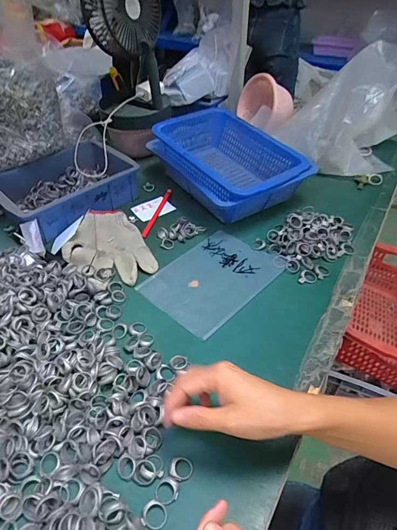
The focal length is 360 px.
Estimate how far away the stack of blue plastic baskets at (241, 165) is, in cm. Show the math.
Opposite edges: (179, 116), (279, 203)
Real size ≈ 26.6 cm
Apparent size = √((279 − 179)² + (203 − 116)²) = 133 px
Depth = focal length × real size ÷ apparent size = 360 × 26.6 ÷ 133 = 72.0 cm
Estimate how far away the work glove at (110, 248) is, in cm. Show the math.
Opposite edges: (70, 238), (158, 269)
Real size ≈ 15.7 cm
Apparent size = √((158 − 70)² + (269 − 238)²) = 93 px
Depth = focal length × real size ÷ apparent size = 360 × 15.7 ÷ 93 = 60.8 cm
